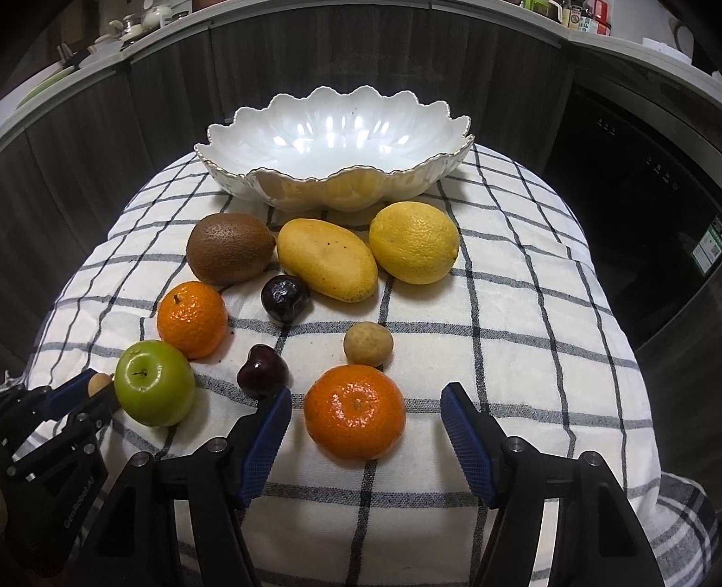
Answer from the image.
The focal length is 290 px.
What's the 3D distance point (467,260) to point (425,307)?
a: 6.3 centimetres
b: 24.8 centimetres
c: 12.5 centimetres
a
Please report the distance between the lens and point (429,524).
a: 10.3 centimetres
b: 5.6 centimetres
a
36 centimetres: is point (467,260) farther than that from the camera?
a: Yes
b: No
b
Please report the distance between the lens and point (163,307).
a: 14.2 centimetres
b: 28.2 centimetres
a
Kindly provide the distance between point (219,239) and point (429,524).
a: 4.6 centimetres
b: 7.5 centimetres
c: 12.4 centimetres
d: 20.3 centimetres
d
